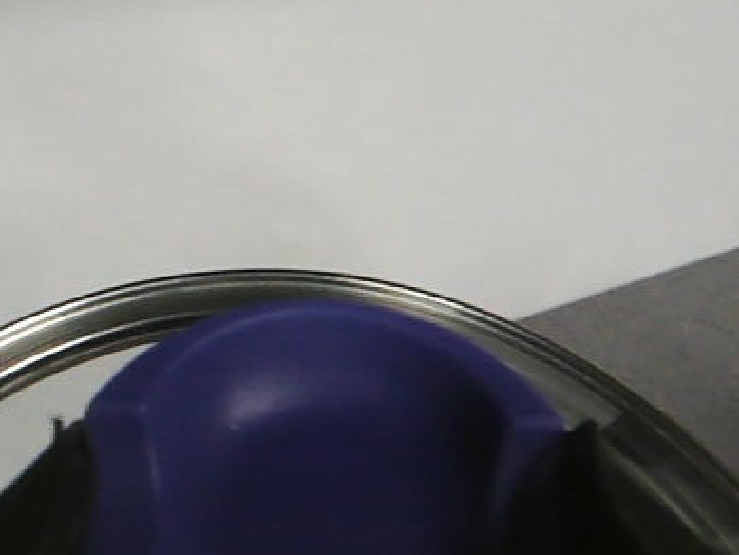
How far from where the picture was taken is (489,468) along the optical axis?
0.365ft

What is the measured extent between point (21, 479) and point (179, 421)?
0.80 inches

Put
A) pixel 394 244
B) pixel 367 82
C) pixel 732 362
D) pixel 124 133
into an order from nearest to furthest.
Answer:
pixel 124 133
pixel 367 82
pixel 394 244
pixel 732 362

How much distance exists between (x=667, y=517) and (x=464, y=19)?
0.37 metres

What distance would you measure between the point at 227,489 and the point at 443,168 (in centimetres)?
39.3

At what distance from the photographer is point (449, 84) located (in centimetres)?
46.1

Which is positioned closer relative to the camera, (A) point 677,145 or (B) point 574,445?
(B) point 574,445

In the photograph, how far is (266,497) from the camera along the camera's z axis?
0.11 metres

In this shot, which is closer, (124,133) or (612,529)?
(612,529)

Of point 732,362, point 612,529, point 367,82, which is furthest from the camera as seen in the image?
point 732,362

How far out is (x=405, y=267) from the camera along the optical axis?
513mm

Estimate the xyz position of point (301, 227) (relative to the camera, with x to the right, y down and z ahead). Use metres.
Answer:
(-0.034, -0.025, 0.457)

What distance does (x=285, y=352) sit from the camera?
0.387ft

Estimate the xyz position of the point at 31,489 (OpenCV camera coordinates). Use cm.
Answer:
(-3.3, 2.1, 9.2)

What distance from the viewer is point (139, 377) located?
110 millimetres

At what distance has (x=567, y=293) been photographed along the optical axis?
24.13 inches

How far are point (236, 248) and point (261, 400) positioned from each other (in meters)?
0.33

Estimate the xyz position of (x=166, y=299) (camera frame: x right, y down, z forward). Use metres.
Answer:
(-0.041, 0.004, 0.187)

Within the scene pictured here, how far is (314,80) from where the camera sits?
41.7 cm

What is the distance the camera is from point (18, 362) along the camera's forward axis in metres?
0.17

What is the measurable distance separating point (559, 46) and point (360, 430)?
0.41m

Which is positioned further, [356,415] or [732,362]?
[732,362]

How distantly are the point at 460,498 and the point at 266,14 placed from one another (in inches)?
12.24
